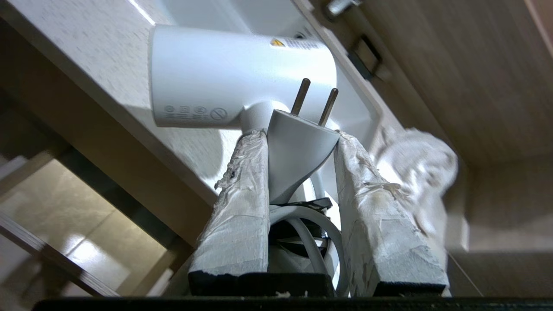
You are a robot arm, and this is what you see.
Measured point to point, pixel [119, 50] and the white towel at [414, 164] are forty-three centimetres apart.
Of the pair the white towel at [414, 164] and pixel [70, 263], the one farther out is pixel [70, 263].
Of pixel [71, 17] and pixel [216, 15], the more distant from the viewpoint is pixel [216, 15].
